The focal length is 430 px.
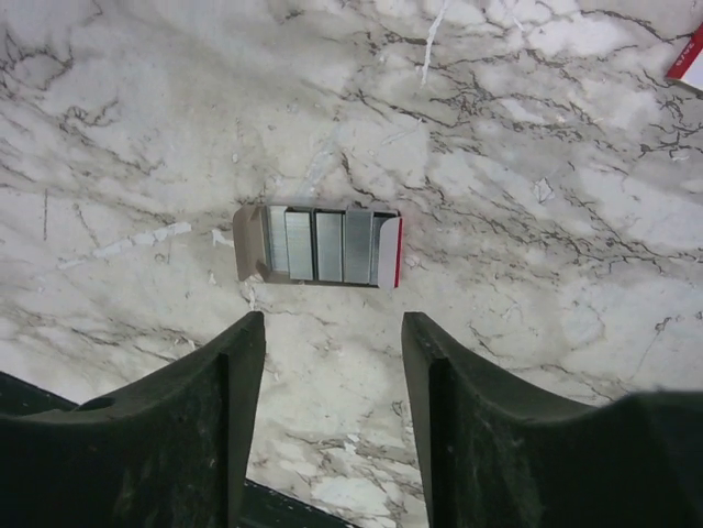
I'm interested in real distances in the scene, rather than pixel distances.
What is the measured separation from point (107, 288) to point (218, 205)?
0.304 ft

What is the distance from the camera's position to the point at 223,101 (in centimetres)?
19.2

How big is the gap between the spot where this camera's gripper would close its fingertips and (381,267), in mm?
69

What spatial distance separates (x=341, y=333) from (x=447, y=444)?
160 millimetres

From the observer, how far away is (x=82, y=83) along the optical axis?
0.196m

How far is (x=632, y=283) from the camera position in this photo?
8.26 inches

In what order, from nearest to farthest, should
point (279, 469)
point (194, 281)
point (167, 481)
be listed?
point (167, 481)
point (194, 281)
point (279, 469)

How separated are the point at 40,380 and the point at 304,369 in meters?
0.189

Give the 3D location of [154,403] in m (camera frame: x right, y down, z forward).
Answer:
(-0.034, 0.023, 0.073)

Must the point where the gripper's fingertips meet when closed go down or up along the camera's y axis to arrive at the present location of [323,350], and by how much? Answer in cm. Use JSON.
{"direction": "down", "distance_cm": 3.1}

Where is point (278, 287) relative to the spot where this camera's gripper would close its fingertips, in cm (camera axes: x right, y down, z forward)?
(-3.4, -0.7, 8.5)

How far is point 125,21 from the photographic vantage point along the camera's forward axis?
0.596 ft

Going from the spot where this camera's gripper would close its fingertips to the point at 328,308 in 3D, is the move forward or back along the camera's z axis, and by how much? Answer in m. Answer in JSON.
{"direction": "forward", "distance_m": 0.088}

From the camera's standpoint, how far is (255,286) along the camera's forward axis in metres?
0.236

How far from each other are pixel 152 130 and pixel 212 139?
0.097 feet

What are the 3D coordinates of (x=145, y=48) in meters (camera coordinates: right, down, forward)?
(-0.090, -0.094, 0.186)

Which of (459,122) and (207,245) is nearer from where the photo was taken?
(459,122)

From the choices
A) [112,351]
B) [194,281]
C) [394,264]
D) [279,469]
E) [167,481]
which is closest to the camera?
[167,481]

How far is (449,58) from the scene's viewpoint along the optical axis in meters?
0.175

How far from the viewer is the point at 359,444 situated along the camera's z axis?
28.5 centimetres

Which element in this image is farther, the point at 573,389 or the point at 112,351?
the point at 112,351

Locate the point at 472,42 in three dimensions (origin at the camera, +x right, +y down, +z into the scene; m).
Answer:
(0.047, -0.089, 0.171)

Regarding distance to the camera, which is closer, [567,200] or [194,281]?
[567,200]

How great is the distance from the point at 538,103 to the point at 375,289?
0.115 m

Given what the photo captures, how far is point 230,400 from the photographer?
0.332 feet

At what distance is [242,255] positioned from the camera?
0.215m
